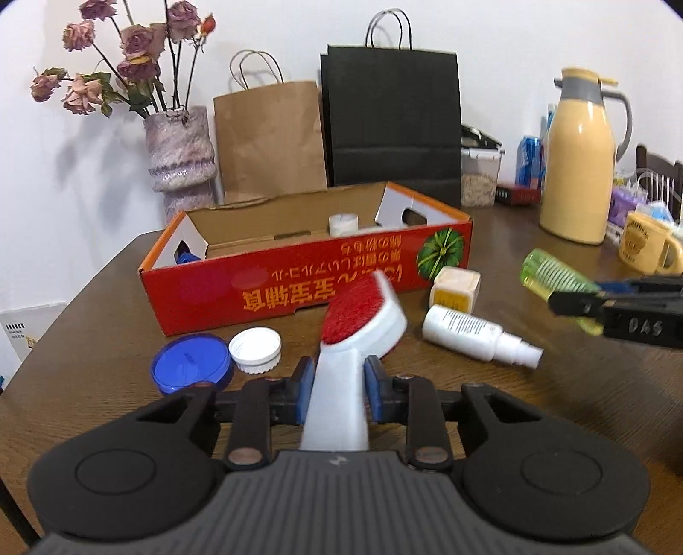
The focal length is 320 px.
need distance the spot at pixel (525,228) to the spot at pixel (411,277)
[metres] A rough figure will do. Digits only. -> 0.34
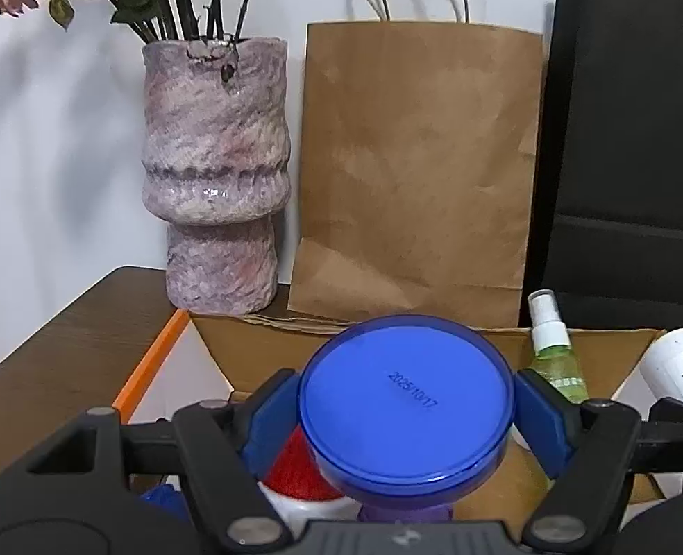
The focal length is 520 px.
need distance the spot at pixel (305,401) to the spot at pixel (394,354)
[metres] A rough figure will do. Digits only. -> 0.03
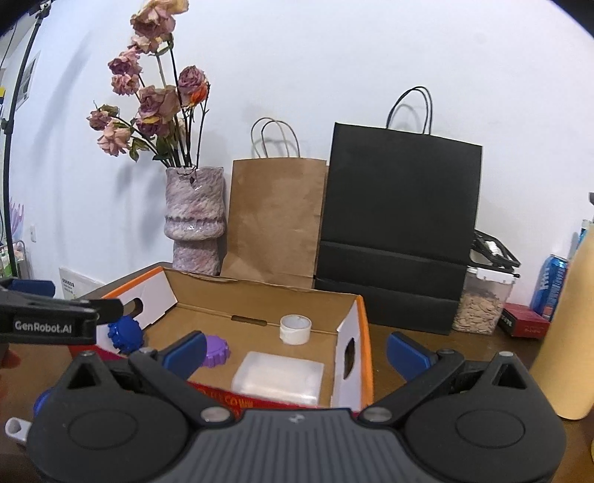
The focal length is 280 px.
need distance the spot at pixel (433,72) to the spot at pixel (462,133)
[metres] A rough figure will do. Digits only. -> 0.14
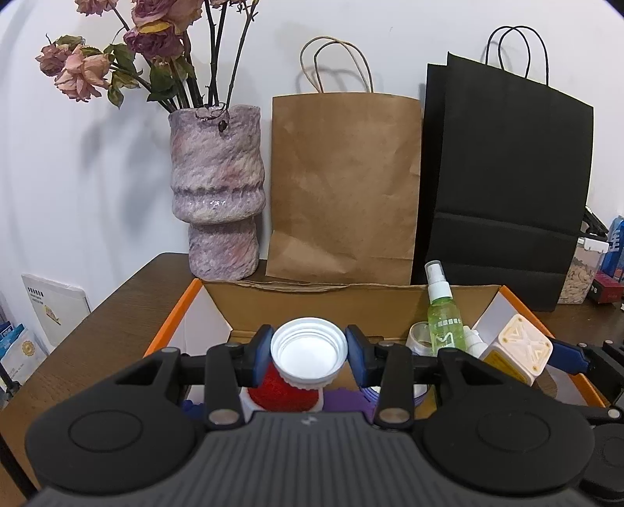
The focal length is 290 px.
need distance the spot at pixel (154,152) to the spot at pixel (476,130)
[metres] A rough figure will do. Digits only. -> 0.51
